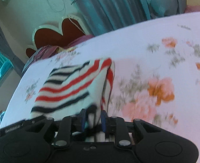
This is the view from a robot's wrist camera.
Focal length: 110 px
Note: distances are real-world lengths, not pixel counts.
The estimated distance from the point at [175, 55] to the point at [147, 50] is 0.09 meters.
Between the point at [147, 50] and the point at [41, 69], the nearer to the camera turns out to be the point at [147, 50].
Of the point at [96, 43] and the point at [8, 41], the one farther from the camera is the point at [8, 41].
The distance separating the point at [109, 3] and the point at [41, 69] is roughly 1.22 meters.
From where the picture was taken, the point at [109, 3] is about 1.16 meters away.
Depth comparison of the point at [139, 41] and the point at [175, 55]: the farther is the point at [139, 41].
